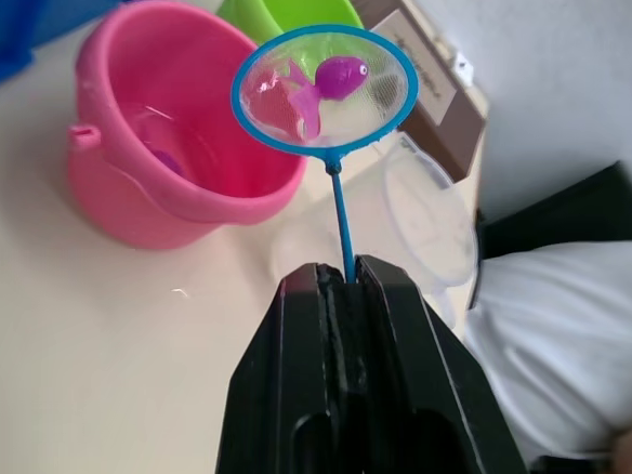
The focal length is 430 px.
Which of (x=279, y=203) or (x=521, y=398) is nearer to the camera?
(x=279, y=203)

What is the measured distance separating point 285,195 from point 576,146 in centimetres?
82.7

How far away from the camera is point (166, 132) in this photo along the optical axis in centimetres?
25.1

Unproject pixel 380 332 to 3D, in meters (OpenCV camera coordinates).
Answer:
(0.010, 0.015, 0.067)

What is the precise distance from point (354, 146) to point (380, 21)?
16.14 inches

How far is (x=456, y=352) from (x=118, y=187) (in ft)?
0.53

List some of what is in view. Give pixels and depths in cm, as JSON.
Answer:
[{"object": "magenta toy fish", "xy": [339, 78], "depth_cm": 17.9}]

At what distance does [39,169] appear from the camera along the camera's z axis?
21.1 cm

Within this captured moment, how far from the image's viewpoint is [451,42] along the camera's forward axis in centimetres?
72.7

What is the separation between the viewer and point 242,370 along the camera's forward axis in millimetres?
65

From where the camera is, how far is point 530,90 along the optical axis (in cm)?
76.8

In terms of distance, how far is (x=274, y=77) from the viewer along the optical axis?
0.18 meters

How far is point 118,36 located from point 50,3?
64mm

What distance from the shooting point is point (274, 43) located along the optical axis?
18.8 cm

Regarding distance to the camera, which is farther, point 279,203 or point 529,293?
point 529,293

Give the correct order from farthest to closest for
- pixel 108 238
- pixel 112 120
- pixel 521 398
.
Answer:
1. pixel 521 398
2. pixel 108 238
3. pixel 112 120

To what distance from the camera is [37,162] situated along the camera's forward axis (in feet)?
0.69

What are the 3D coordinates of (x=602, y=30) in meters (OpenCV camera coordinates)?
(0.464, -0.334, 0.680)
